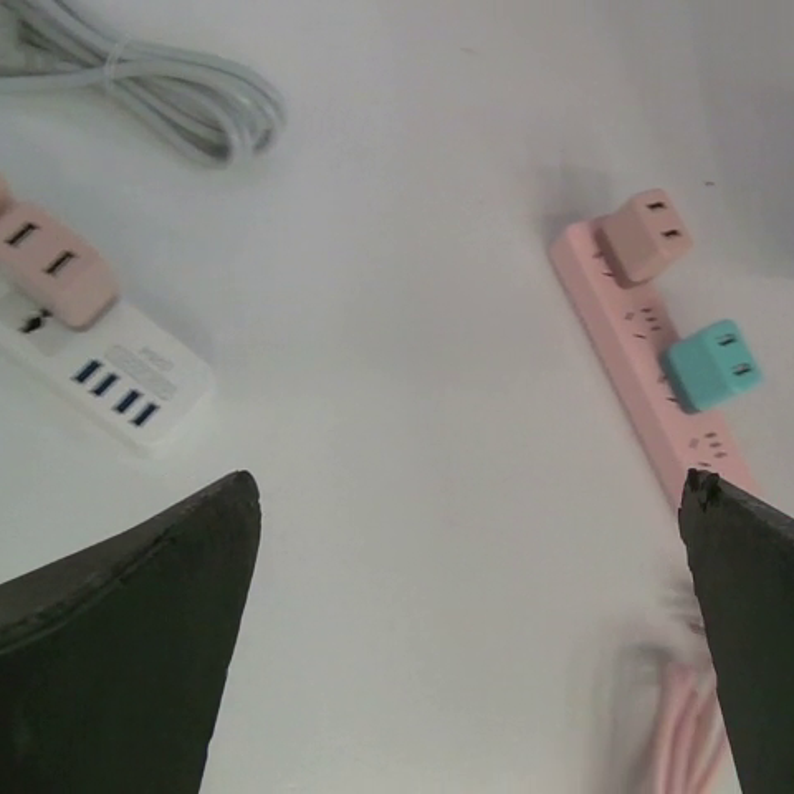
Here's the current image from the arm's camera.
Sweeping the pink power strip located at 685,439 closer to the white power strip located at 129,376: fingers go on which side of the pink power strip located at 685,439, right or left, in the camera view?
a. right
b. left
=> a
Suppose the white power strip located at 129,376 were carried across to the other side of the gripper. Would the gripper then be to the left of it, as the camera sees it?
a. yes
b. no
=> a
